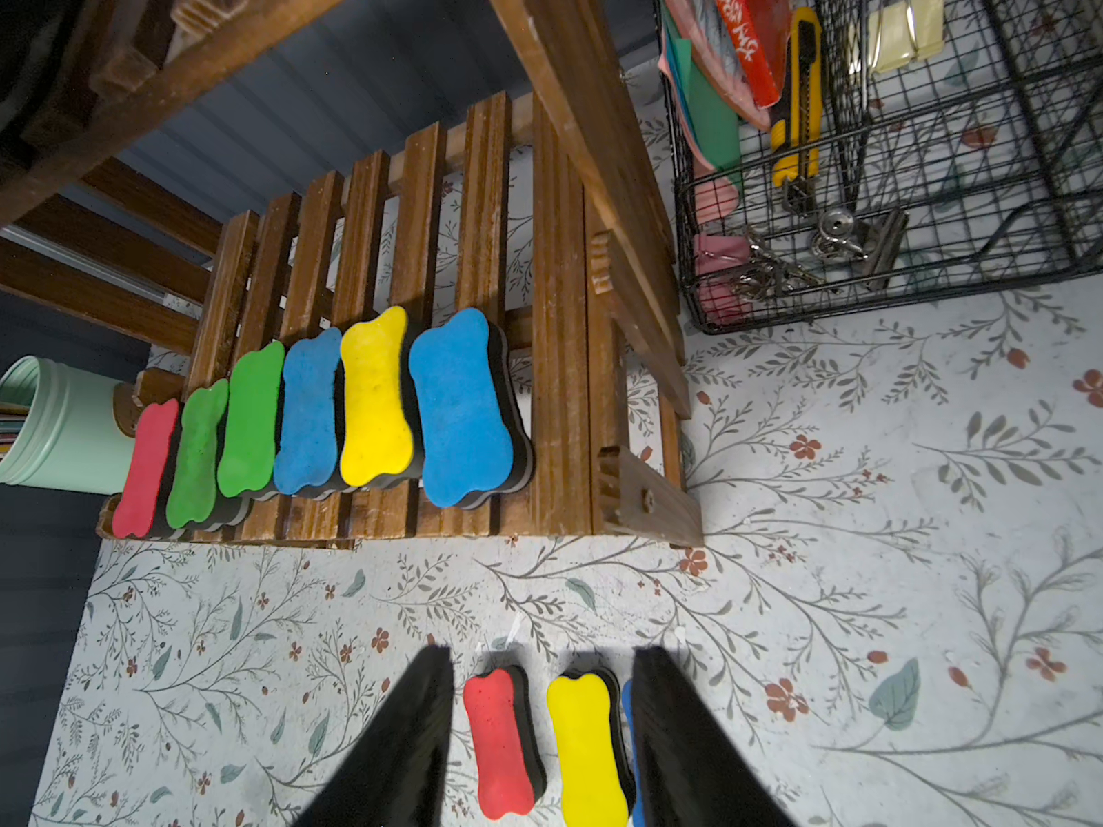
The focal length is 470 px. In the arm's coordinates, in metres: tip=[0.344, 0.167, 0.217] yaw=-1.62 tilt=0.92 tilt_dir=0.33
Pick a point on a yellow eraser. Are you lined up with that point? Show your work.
Yellow eraser: pixel (582, 708)
Spot straight below the gripper: (703, 623)
Gap right in the image ≈ -0.069 m
Gap up in the image ≈ -0.042 m
Image right, in the arm's axes = (cos(yaw), sin(yaw)) = (cos(-1.62), sin(-1.62)) = (-0.049, -0.999)
Image up, in the arm's axes = (-sin(yaw), cos(yaw)) = (0.999, -0.049)
Move = gap right × image right + gap up × image up = -0.069 × (-0.049, -0.999) + (-0.042) × (0.999, -0.049) = (-0.039, 0.071) m
Goal = tip + move = (0.344, 0.167) + (-0.039, 0.071) = (0.305, 0.238) m
Distance to move = √((-0.039)² + 0.071²) = 0.081 m
Lined up (within 0.02 m)? 0.081 ≥ 0.02, so no
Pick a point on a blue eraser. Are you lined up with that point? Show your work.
Blue eraser: pixel (307, 443)
Spot straight below the gripper: (703, 623)
Gap right in the image ≈ -0.140 m
Gap up in the image ≈ 0.072 m
Image right, in the arm's axes = (cos(yaw), sin(yaw)) = (cos(-1.62), sin(-1.62)) = (-0.049, -0.999)
Image up, in the arm's axes = (-sin(yaw), cos(yaw)) = (0.999, -0.049)
Move = gap right × image right + gap up × image up = -0.140 × (-0.049, -0.999) + 0.072 × (0.999, -0.049) = (0.079, 0.136) m
Goal = tip + move = (0.344, 0.167) + (0.079, 0.136) = (0.423, 0.303) m
Distance to move = √(0.079² + 0.136²) = 0.157 m
Lined up (within 0.02 m)? 0.157 ≥ 0.02, so no
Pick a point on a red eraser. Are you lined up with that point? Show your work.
Red eraser: pixel (132, 521)
Spot straight below the gripper: (703, 623)
Gap right in the image ≈ -0.266 m
Gap up in the image ≈ 0.046 m
Image right, in the arm's axes = (cos(yaw), sin(yaw)) = (cos(-1.62), sin(-1.62)) = (-0.049, -0.999)
Image up, in the arm's axes = (-sin(yaw), cos(yaw)) = (0.999, -0.049)
Move = gap right × image right + gap up × image up = -0.266 × (-0.049, -0.999) + 0.046 × (0.999, -0.049) = (0.059, 0.263) m
Goal = tip + move = (0.344, 0.167) + (0.059, 0.263) = (0.403, 0.430) m
Distance to move = √(0.059² + 0.263²) = 0.270 m
Lined up (within 0.02 m)? 0.270 ≥ 0.02, so no
